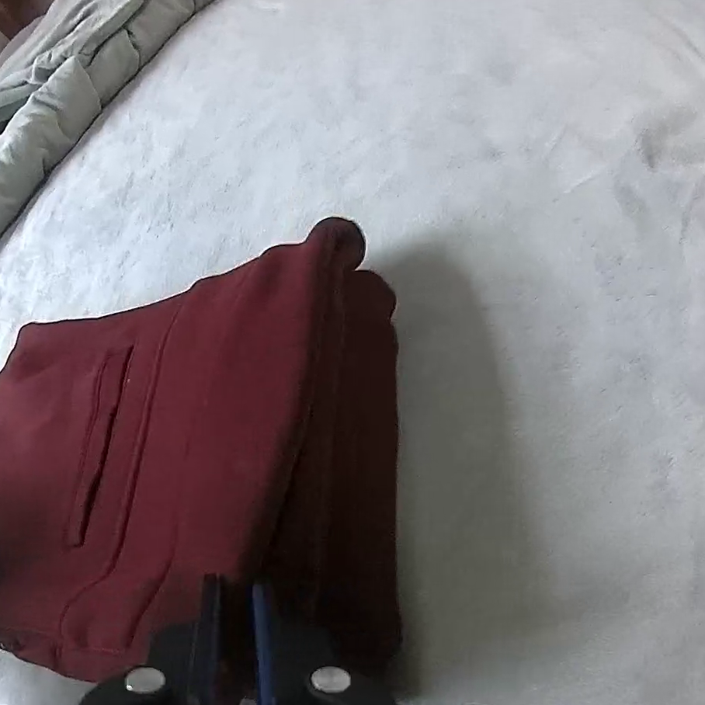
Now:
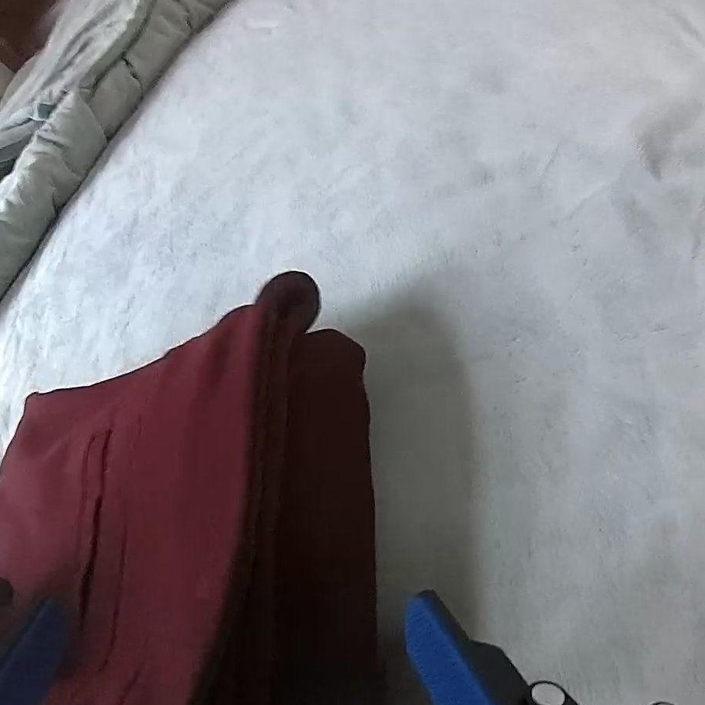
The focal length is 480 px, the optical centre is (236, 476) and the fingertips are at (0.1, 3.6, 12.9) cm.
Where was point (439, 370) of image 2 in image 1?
[451, 316]
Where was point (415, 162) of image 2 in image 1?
[424, 137]
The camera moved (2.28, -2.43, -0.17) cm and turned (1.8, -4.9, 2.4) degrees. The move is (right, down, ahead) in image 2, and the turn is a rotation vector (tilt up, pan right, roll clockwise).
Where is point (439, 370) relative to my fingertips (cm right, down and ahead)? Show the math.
Match in image 1: (451, 316)
Lens distortion: too large to triangulate
Depth ≈ 18.3 cm
Right of the camera ≈ 8.4 cm
Down from the camera ≈ -4.4 cm
From the fingertips = (right, down, depth) - fingertips = (8.4, -4.4, 18.3) - (0.1, 3.6, 12.9) = (8.3, -8.0, 5.4) cm
Between the fingers? no
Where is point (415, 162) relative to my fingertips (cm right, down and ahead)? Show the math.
Match in image 1: (424, 137)
Lens distortion: too large to triangulate
Depth ≈ 22.6 cm
Right of the camera ≈ 10.6 cm
Down from the camera ≈ -18.6 cm
From the fingertips = (right, down, depth) - fingertips = (10.6, -18.6, 22.6) - (0.1, 3.6, 12.9) = (10.5, -22.2, 9.7) cm
Between the fingers? no
